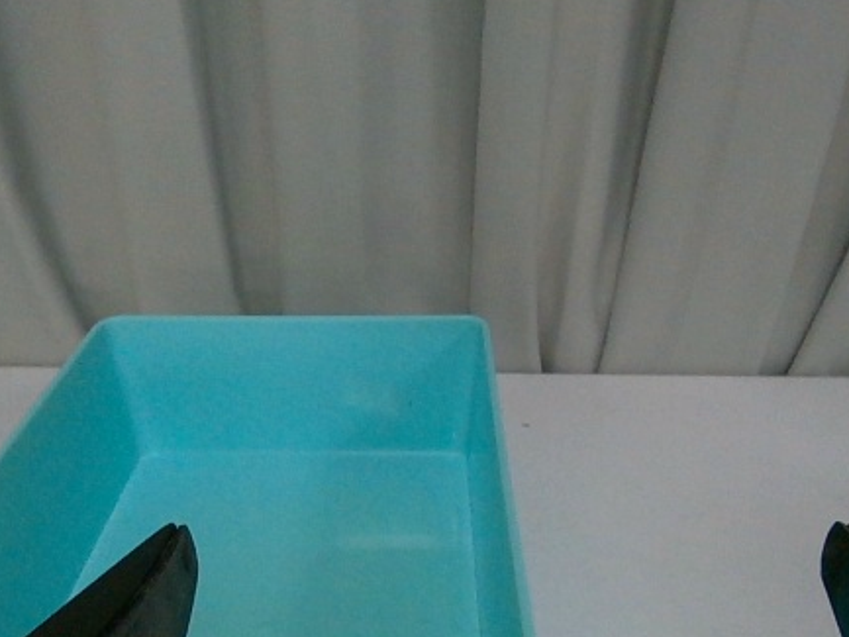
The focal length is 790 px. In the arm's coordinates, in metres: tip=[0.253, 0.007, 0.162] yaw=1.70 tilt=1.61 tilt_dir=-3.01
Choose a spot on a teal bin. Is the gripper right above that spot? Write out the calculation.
Teal bin: at (36, 473)
Where the gripper would land: below the image
Offset right in the image ≈ -0.202 m
Offset up in the image ≈ 0.244 m
Image right, in the arm's axes = (cos(yaw), sin(yaw)) = (cos(1.70), sin(1.70)) = (-0.129, 0.992)
Image up, in the arm's axes = (-sin(yaw), cos(yaw)) = (-0.992, -0.129)
Move = offset right × image right + offset up × image up = -0.202 × (-0.129, 0.992) + 0.244 × (-0.992, -0.129) = (-0.216, -0.232) m
Target = tip + move = (0.253, 0.007) + (-0.216, -0.232) = (0.037, -0.225) m
Length of the move = √((-0.216)² + (-0.232)²) = 0.317 m
Lined up (within 0.02 m)? 0.317 ≥ 0.02, so no
